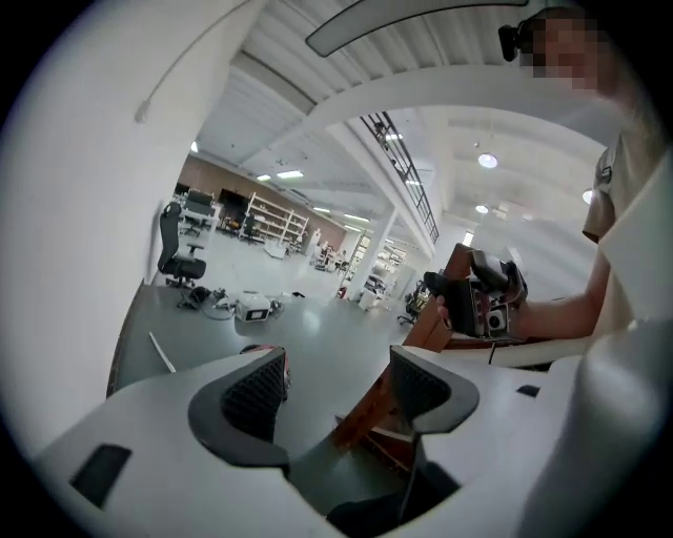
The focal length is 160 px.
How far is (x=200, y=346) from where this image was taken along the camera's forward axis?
0.957m

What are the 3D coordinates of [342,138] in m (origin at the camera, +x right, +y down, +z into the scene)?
(0.086, -1.807, 1.797)

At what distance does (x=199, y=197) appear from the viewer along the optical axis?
3137 millimetres

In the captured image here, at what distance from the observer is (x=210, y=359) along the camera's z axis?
910mm

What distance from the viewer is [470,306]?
193mm

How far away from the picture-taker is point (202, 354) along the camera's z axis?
2.971ft

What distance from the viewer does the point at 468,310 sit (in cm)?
19.5

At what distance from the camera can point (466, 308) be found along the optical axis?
19.8cm

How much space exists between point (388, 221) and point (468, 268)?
3.190 metres

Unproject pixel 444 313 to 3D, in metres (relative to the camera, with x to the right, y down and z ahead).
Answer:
(0.172, 0.068, 0.221)

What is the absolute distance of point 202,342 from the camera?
1.001 metres

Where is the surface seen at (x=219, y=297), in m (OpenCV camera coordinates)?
(-1.316, 0.303, 1.559)

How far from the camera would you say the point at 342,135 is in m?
1.771
